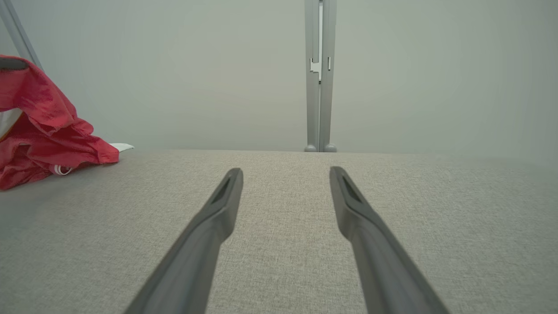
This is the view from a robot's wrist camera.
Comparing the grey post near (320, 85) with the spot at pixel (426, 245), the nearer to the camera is the spot at pixel (426, 245).
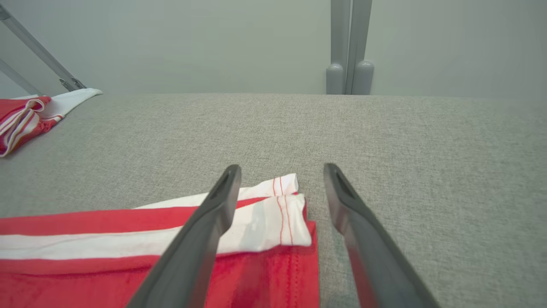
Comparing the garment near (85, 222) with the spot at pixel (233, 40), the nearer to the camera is the garment near (85, 222).
